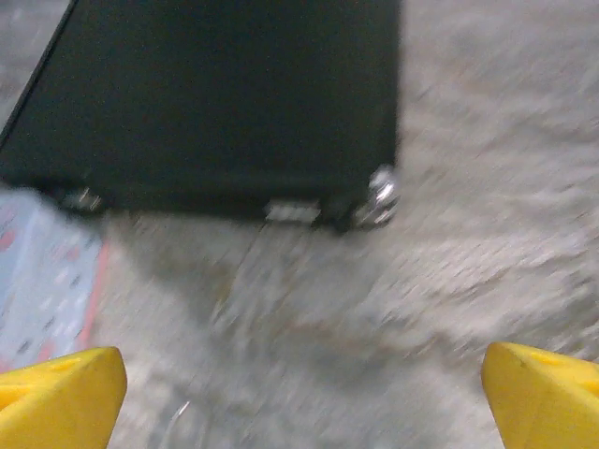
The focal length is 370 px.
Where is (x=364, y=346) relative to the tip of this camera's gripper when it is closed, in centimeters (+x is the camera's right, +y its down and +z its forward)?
(4.0, 4.4, 14.4)

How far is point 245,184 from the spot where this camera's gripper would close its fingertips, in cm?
15.0

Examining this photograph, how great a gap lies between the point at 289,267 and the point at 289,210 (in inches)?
1.93

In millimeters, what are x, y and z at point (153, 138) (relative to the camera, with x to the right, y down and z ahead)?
(-101, -59, 249)

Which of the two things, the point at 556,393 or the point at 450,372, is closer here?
the point at 556,393

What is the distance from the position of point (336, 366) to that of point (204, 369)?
0.294 feet

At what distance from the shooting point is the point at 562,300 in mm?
228

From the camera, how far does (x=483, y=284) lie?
0.240 m

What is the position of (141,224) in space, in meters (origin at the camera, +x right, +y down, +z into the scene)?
(-0.131, 0.000, 0.301)

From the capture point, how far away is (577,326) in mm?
221

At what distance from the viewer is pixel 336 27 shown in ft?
0.861

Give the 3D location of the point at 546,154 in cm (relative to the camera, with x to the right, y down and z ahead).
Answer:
(18.2, -5.2, 26.8)

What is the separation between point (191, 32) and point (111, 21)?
0.082m

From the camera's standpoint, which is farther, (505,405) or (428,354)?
(428,354)

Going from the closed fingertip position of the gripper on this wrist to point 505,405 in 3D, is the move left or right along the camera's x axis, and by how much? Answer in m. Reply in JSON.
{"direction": "right", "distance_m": 0.047}

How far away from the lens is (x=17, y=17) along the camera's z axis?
0.449 metres

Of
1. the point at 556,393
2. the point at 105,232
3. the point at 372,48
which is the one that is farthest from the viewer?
the point at 105,232

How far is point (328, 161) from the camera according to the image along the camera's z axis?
0.218m

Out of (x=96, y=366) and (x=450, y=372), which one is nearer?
(x=96, y=366)

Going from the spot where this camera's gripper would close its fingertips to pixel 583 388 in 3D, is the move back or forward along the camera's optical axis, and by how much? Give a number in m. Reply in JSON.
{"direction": "back", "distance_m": 0.024}

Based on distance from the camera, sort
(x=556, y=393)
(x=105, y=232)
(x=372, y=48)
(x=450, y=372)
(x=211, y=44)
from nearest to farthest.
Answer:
(x=556, y=393) → (x=450, y=372) → (x=372, y=48) → (x=211, y=44) → (x=105, y=232)

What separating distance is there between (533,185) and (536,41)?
0.466 feet

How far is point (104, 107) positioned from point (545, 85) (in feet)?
1.130

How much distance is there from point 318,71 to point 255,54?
0.052m

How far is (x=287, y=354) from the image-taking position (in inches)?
9.55

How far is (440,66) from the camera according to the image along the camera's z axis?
0.315 m

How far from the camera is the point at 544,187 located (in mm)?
258
